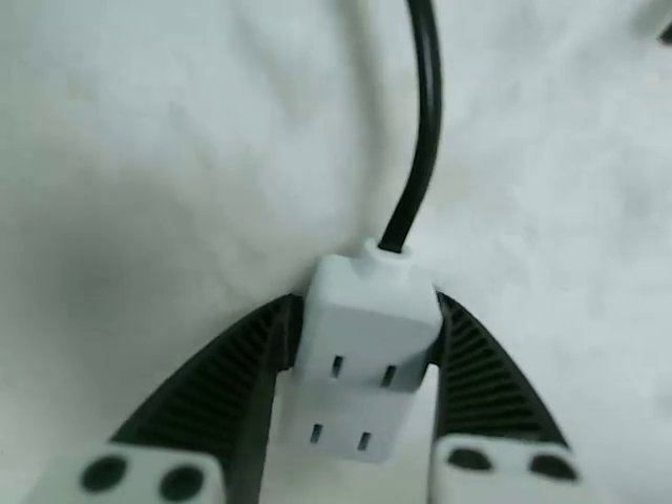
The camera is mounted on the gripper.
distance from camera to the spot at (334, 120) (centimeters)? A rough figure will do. About 11 cm.
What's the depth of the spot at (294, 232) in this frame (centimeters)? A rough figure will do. About 12 cm.
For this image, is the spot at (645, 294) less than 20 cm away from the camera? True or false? True.
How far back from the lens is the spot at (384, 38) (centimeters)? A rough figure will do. About 10 cm.
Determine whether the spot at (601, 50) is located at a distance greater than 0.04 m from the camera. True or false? True.
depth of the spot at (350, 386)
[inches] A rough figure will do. About 5 in.
